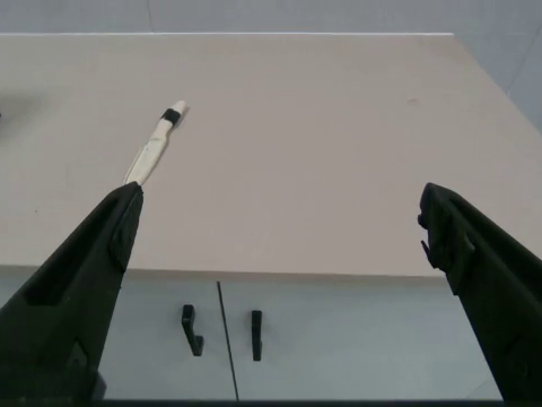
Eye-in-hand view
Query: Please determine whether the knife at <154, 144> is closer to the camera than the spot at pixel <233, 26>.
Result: Yes.
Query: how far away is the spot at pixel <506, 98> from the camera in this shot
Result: 59.7 centimetres.
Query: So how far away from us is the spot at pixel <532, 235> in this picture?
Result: 39.5 centimetres.
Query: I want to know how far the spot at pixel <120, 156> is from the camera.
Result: 46.7 centimetres.
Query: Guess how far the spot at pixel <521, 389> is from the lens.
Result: 8.0 centimetres.
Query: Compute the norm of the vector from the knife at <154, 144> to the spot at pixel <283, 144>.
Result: 17.2 centimetres.
